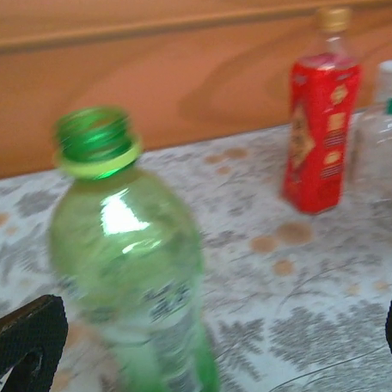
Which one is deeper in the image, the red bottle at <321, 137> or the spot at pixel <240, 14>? spot at pixel <240, 14>
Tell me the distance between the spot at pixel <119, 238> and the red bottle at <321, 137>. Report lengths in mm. 274
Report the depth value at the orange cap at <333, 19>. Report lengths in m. 0.289
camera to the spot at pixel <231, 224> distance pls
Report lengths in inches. 15.8
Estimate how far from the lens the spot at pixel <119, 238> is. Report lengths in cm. 13.0
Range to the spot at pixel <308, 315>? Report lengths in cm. 29.0
